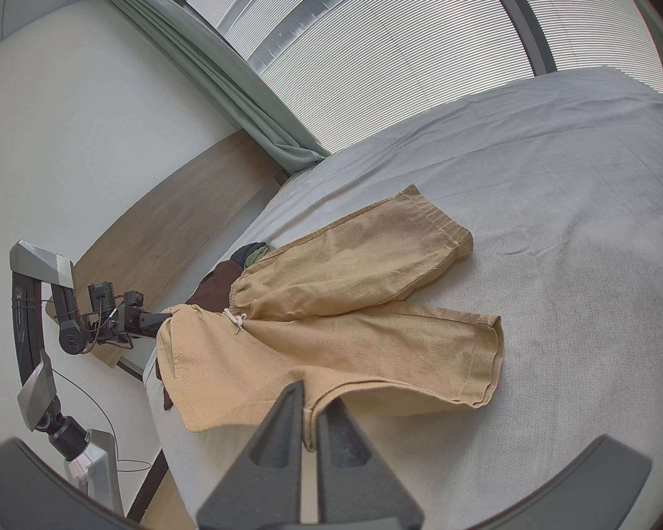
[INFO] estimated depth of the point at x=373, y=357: 21.9cm
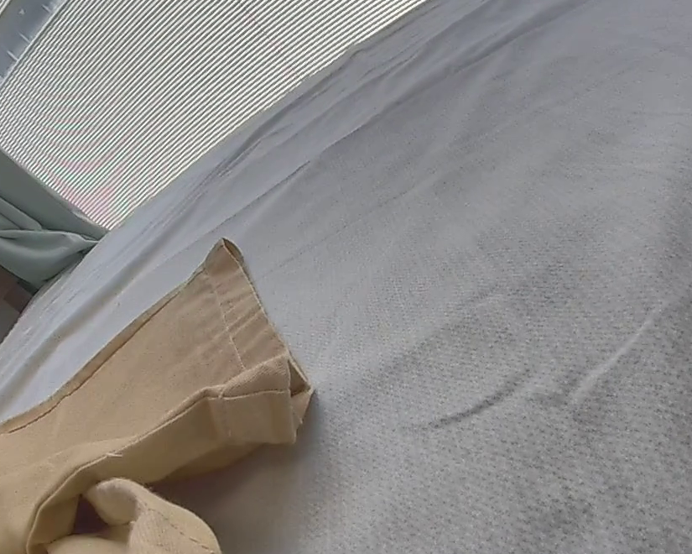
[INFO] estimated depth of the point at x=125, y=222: 101.3cm
